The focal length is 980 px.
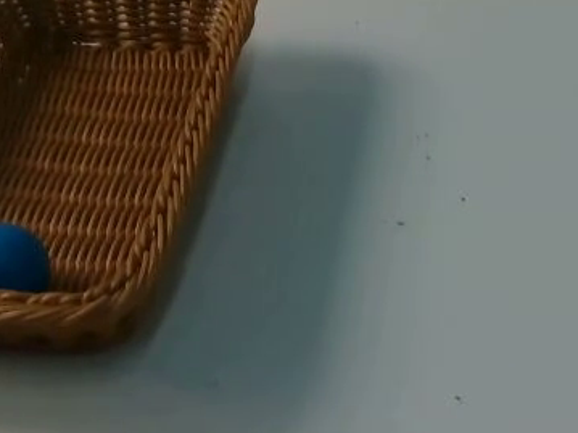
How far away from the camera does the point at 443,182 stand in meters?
0.552

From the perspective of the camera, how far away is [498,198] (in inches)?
21.22

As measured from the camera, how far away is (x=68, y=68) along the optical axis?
0.651m

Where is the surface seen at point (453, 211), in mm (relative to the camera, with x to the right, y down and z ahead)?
(90, -3, 536)

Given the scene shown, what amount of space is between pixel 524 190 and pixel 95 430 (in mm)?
262

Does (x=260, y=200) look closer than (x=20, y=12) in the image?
Yes

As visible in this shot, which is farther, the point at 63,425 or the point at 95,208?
the point at 95,208

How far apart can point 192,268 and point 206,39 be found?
0.183 m

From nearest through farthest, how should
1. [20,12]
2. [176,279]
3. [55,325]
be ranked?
[55,325]
[176,279]
[20,12]

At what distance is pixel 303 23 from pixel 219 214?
0.191 metres

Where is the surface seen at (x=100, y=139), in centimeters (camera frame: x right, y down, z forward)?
(-11.2, -4.6, 59.5)

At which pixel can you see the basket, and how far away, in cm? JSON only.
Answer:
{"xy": [39, 137], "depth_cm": 60.3}

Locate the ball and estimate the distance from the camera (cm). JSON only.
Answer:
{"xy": [2, 256], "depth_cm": 48.4}

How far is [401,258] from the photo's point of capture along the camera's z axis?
1.688 feet

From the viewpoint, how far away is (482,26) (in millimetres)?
658

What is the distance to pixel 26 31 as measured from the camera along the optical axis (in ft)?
2.182

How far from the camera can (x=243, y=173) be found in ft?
1.897

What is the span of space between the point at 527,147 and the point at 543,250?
8.3 cm

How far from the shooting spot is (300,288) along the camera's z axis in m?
0.507
